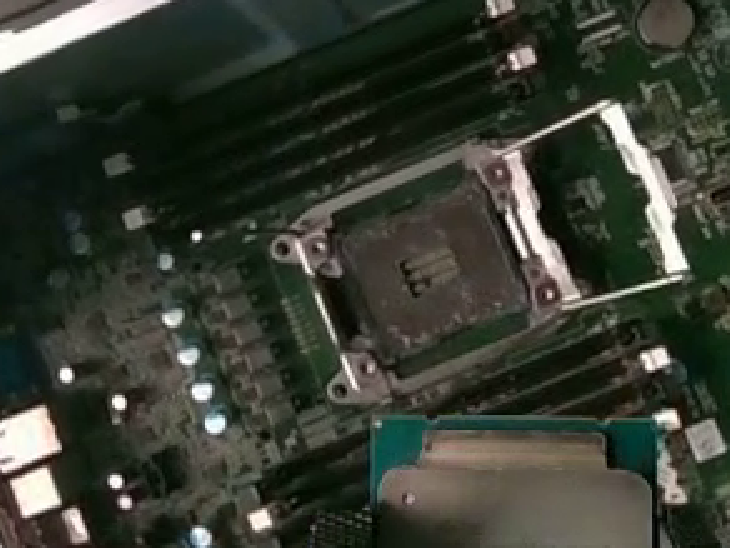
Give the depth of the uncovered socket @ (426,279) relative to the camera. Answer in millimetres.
363 mm.

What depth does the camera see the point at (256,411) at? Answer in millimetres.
374 mm.

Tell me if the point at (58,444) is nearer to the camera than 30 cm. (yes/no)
No.

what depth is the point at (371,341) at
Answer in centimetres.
36.6 cm.

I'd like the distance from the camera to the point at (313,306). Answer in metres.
0.369 m.

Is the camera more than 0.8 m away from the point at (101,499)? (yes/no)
No.

